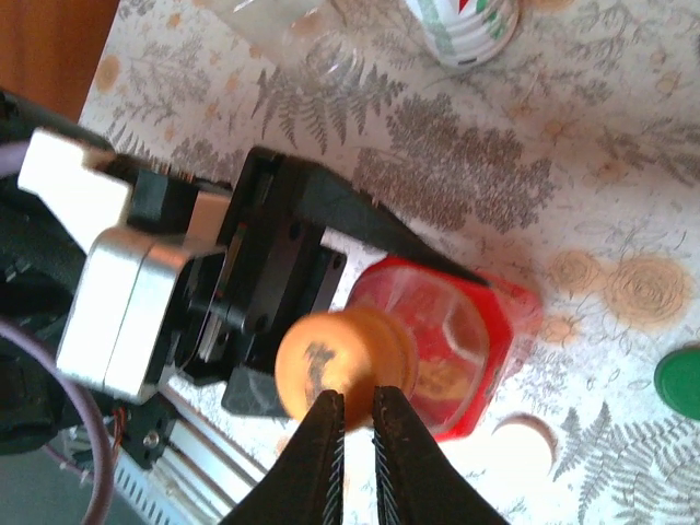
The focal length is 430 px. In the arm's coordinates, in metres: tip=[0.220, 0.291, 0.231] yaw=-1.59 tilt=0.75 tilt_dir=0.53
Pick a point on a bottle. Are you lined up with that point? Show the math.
Bottle: pixel (421, 330)
Going straight down, the gripper lands at: (502, 355)
Gap right in the image ≈ 0.002 m
Gap up in the image ≈ 0.017 m
Image right, in the arm's axes = (cos(yaw), sin(yaw)) = (cos(-1.59), sin(-1.59)) = (-0.019, -1.000)
Image up, in the arm's axes = (-sin(yaw), cos(yaw)) = (1.000, -0.019)
Move = gap right × image right + gap up × image up = 0.002 × (-0.019, -1.000) + 0.017 × (1.000, -0.019) = (0.017, -0.002) m
New position = tip + move = (0.220, 0.291) + (0.017, -0.002) = (0.237, 0.289) m
Length of the move = √(0.017² + (-0.002)²) = 0.017 m
Lined up (within 0.02 m)? 0.017 < 0.02, so yes
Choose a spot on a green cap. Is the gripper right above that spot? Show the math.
Green cap: pixel (676, 376)
Going straight down, the gripper lands at: (502, 355)
Gap right in the image ≈ 0.095 m
Gap up in the image ≈ -0.011 m
Image right, in the arm's axes = (cos(yaw), sin(yaw)) = (cos(-1.59), sin(-1.59)) = (-0.019, -1.000)
Image up, in the arm's axes = (-sin(yaw), cos(yaw)) = (1.000, -0.019)
Move = gap right × image right + gap up × image up = 0.095 × (-0.019, -1.000) + (-0.011) × (1.000, -0.019) = (-0.013, -0.095) m
New position = tip + move = (0.220, 0.291) + (-0.013, -0.095) = (0.207, 0.196) m
Length of the move = √((-0.013)² + (-0.095)²) = 0.096 m
Lined up (within 0.02 m)? 0.096 ≥ 0.02, so no
